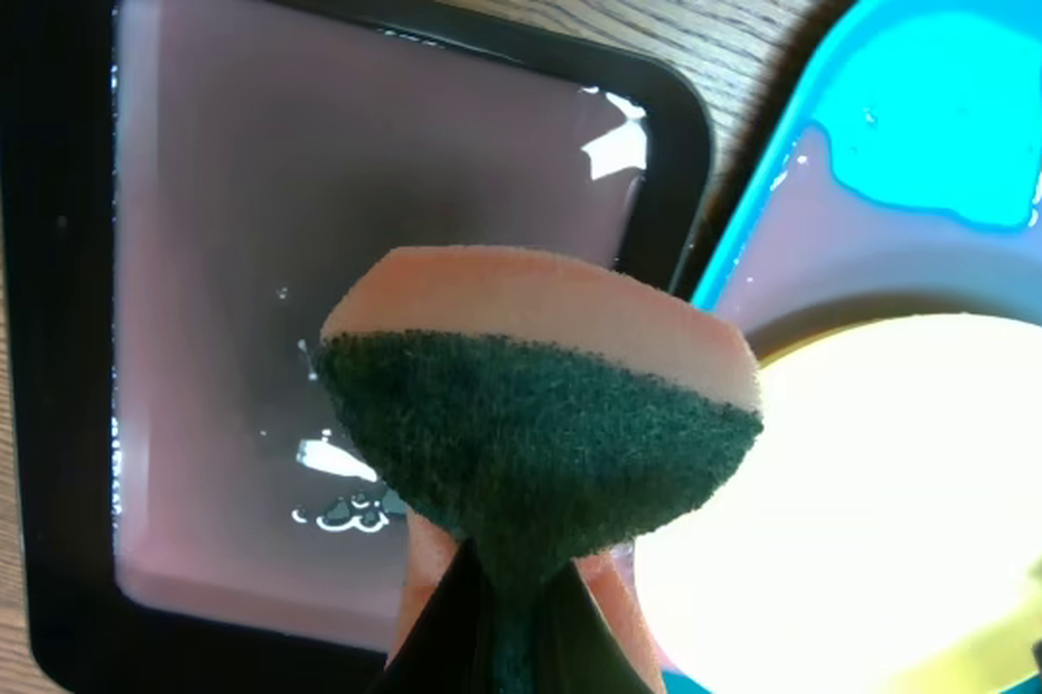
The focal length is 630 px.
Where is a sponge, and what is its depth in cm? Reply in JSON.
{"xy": [543, 392], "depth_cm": 7.1}
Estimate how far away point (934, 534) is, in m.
0.254
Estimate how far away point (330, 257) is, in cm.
21.6
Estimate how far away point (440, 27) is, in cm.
18.9
